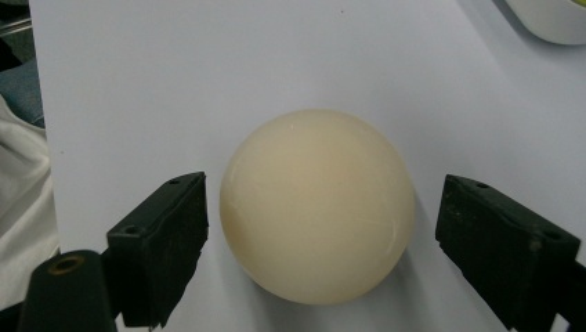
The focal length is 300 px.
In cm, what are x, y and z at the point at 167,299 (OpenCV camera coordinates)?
(-2.9, 3.1, 6.9)

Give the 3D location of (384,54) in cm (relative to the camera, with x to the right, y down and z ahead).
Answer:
(4.6, -5.5, 14.7)

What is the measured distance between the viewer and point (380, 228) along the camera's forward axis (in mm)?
89

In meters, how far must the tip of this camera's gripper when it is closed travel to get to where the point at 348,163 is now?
0.02

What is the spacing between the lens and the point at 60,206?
0.14m

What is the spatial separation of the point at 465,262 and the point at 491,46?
11.6 cm

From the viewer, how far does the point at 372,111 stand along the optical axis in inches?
5.48

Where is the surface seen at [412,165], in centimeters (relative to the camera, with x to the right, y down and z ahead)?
(5.3, -0.1, 13.1)

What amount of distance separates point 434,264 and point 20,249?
0.865ft

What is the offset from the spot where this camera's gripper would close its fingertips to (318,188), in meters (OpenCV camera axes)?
(-0.001, -0.001, -0.019)

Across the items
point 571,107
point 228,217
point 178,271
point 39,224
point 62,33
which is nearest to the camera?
point 178,271

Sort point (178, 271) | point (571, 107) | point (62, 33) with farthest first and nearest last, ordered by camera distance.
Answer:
point (62, 33), point (571, 107), point (178, 271)

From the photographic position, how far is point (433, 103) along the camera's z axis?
5.44 inches

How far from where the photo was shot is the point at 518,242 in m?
0.07

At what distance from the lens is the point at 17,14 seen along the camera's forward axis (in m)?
1.02

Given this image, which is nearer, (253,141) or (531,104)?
(253,141)

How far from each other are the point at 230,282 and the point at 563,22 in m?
0.18

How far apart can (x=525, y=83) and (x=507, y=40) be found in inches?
0.94

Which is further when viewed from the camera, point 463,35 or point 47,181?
point 47,181

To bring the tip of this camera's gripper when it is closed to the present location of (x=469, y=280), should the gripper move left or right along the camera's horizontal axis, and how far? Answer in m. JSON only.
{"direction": "right", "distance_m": 0.039}

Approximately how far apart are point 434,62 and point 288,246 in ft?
0.38

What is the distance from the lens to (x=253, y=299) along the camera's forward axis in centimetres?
12.0

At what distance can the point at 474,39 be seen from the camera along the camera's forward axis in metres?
0.15

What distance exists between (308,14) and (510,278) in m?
0.14

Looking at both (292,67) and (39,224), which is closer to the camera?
(292,67)

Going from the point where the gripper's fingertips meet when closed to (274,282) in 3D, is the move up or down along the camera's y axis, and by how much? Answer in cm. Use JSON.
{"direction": "down", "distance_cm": 2.7}

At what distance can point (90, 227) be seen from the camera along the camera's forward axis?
0.13 meters
